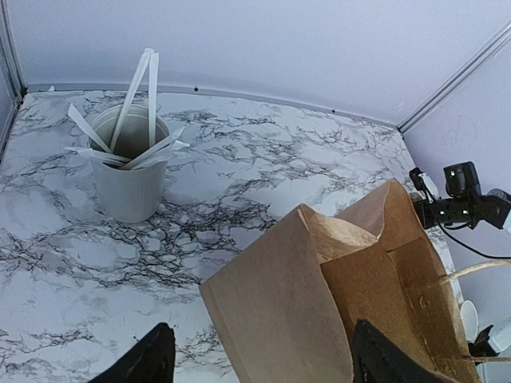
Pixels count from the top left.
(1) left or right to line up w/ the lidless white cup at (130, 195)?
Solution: Left.
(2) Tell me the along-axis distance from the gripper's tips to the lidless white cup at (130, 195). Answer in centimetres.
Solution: 22.8 cm.
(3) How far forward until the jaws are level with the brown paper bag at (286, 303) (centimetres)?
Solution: 6.6 cm.
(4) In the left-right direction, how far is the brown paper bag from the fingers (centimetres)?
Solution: 1.6 cm to the right.
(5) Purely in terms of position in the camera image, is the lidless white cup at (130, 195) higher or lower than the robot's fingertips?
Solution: Higher.
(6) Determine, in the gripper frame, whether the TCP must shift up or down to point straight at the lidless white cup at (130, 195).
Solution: Down.
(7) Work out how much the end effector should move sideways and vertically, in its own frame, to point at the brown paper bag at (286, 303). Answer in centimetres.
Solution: 1.6 cm to the right and 5.2 cm down.
